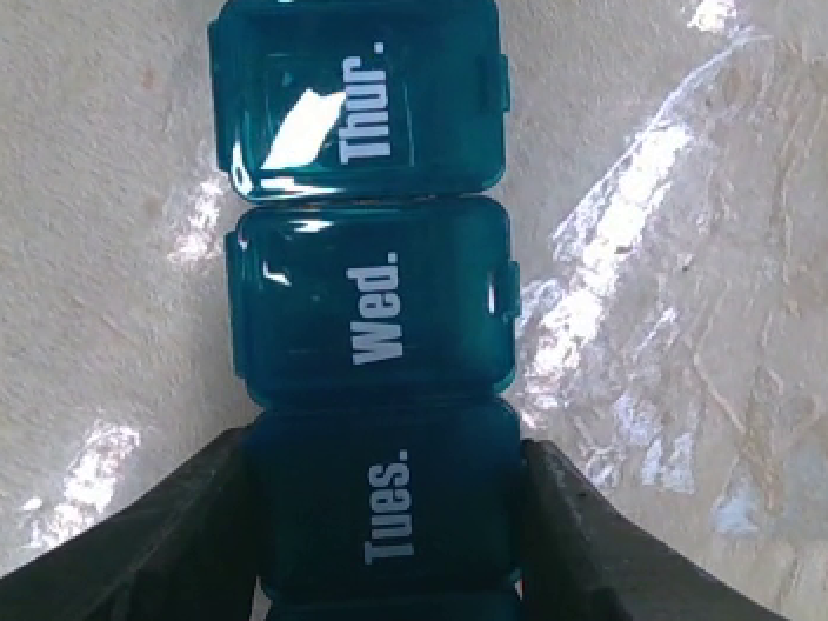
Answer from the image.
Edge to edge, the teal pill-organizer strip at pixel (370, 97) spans 0.026 meters.
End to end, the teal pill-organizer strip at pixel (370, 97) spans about 0.041 meters.
